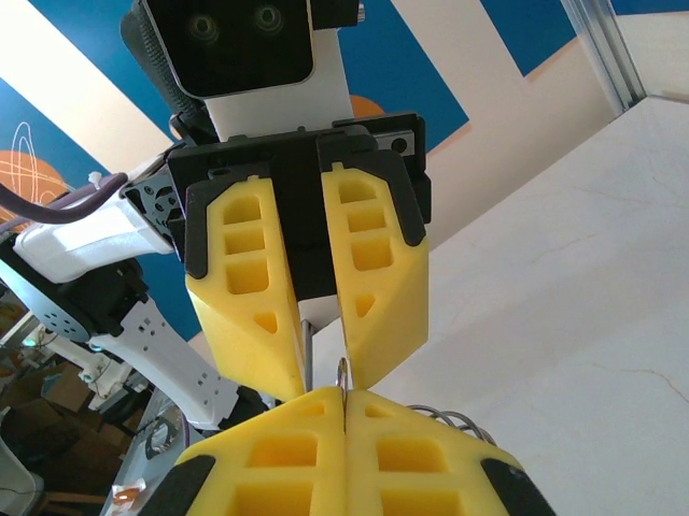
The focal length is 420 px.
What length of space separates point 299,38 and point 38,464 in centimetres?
340.2

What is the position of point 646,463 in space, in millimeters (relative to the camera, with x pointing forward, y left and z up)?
(337, -245, -166)

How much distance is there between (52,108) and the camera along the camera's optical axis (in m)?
0.680

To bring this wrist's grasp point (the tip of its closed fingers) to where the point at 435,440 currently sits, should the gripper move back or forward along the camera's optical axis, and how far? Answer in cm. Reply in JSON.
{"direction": "back", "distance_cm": 2.5}

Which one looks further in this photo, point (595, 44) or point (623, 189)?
point (595, 44)

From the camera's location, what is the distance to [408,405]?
21.51 inches

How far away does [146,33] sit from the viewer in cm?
18.8

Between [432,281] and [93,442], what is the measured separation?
9.144 feet

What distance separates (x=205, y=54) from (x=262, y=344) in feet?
0.292

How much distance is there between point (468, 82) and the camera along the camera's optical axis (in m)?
0.701

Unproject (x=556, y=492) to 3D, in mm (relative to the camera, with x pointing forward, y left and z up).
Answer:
(365, -186, -205)

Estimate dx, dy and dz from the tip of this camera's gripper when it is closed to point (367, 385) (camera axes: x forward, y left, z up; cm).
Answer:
(0.5, -0.5, 0.4)

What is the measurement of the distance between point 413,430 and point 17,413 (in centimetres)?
321.8

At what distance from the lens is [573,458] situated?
375 mm

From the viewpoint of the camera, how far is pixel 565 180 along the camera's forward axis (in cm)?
65.6

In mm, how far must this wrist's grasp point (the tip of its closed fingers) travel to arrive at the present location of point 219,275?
46

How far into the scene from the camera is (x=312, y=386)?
712mm

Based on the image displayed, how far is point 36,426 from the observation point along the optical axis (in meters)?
2.533

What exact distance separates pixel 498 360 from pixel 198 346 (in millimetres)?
659

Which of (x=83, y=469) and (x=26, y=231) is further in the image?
(x=83, y=469)

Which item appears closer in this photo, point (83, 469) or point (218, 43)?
point (218, 43)

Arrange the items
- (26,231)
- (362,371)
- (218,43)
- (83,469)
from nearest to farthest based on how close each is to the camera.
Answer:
(362,371) < (218,43) < (26,231) < (83,469)

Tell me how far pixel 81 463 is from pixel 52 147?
274.1 centimetres

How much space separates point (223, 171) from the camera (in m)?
0.144

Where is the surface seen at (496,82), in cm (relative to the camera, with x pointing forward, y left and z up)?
(70.4, -25.9, 29.5)

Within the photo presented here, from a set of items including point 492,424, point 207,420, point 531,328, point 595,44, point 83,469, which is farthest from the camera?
point 83,469

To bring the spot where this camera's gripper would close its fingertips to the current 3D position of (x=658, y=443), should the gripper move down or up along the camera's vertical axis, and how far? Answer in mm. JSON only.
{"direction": "down", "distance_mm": 118}
